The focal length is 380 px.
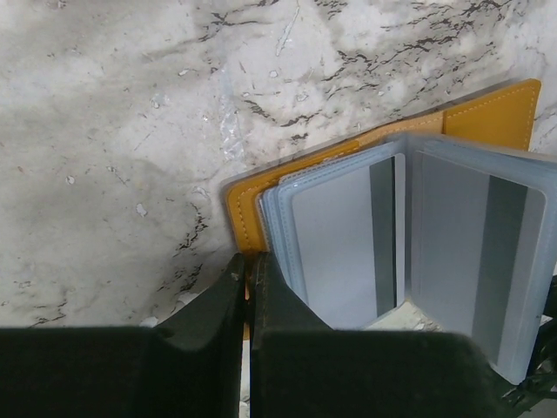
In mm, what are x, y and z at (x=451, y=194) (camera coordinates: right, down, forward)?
(66, -5, 146)

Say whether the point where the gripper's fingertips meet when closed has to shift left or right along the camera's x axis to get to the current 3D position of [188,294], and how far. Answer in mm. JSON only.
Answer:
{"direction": "left", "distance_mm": 26}

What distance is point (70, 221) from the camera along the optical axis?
0.118 m

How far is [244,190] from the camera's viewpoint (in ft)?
0.450

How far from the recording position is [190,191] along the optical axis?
13.3 centimetres

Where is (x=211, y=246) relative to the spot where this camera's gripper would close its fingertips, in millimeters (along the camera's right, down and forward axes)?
(-15, -6, -3)

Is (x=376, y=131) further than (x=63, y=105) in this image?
Yes

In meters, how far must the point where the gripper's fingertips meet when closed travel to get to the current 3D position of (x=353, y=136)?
0.065

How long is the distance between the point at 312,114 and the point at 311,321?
0.283ft

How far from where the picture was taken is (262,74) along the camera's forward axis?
12.8 cm

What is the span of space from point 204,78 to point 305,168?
4.9 centimetres

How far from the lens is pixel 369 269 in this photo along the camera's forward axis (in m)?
0.173

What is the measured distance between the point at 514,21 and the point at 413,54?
0.060 metres

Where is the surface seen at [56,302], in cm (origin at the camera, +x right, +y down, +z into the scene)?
(-7.6, 3.2, 12.6)

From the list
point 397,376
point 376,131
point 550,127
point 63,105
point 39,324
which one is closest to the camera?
point 397,376

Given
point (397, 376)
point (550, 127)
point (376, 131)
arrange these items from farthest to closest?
point (550, 127), point (376, 131), point (397, 376)

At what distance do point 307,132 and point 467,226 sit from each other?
0.231 ft

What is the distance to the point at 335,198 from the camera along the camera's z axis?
0.492 feet

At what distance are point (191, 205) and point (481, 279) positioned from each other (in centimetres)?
11.4

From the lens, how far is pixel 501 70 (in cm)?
18.0

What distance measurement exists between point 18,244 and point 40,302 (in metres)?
0.023

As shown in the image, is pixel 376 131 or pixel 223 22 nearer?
pixel 223 22

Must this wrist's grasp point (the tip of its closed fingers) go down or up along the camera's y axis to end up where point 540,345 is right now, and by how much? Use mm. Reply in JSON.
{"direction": "down", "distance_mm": 100}

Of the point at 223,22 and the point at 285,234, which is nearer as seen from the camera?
the point at 223,22

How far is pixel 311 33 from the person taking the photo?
13.0cm

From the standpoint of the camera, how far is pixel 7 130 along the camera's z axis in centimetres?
10.1

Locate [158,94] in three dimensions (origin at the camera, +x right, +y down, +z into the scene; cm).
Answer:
(-3.7, -3.5, 11.6)
